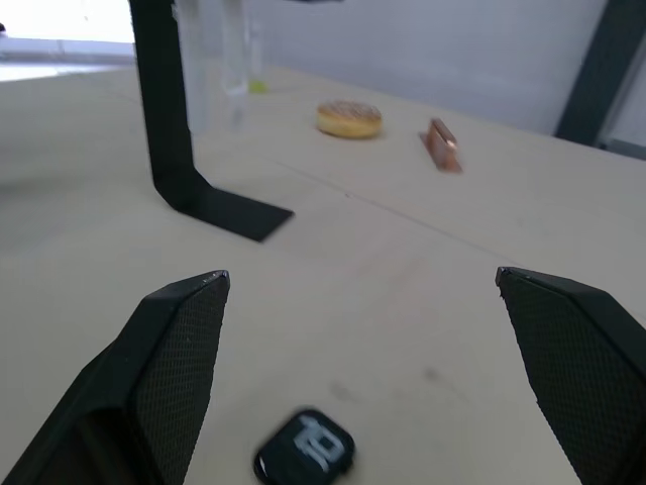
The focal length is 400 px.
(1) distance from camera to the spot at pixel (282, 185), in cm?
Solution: 41 centimetres
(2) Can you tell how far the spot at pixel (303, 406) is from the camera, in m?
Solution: 0.20 metres
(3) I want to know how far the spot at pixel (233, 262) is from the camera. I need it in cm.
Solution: 29 centimetres
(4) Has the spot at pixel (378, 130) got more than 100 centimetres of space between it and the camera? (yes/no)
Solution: no
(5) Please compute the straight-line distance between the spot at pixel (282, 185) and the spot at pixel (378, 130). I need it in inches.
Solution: 9 inches
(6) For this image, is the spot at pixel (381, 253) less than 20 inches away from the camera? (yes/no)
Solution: yes
